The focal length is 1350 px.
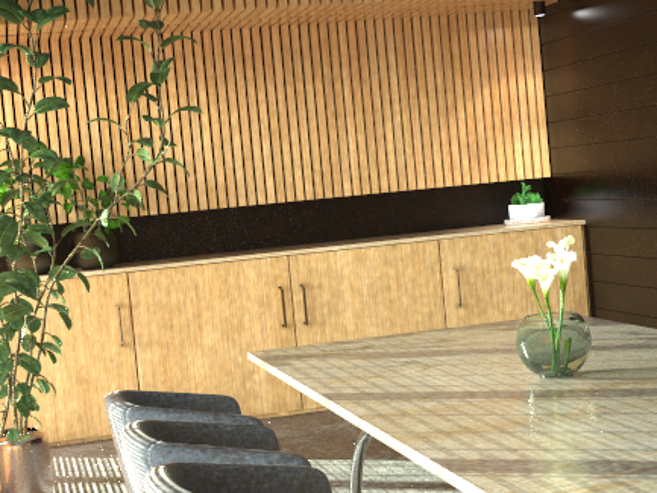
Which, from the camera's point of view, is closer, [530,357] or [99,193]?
[530,357]

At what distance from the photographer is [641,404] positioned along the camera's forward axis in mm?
4559

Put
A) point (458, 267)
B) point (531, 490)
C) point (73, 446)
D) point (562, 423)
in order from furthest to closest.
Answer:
point (458, 267) > point (73, 446) > point (562, 423) > point (531, 490)

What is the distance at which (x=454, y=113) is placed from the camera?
1128 cm

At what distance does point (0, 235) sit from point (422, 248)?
4.18 meters

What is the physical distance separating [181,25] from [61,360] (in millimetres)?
2693

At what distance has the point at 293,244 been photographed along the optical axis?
1119 cm

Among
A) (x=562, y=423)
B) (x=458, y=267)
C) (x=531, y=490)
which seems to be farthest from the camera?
(x=458, y=267)

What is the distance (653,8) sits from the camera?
9439 millimetres

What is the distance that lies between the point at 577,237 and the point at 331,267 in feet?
6.77

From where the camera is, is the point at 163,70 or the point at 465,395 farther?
the point at 163,70

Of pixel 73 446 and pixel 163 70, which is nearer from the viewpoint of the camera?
pixel 163 70

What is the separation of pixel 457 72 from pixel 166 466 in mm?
7551

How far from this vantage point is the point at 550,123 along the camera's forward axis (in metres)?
11.4

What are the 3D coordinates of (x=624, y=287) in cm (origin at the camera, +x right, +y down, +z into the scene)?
(227, 31, 1033)

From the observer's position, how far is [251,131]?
35.8 ft

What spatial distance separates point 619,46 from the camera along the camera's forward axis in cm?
1001

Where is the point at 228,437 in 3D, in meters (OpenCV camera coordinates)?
(-0.40, 0.75, 5.31)

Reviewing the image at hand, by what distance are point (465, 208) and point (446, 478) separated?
7.80 m

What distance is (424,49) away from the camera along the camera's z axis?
11.2 meters

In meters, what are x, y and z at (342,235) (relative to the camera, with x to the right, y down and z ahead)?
(0.11, -0.09, 11.29)

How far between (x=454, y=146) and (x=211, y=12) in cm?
259

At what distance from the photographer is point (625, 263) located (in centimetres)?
1027
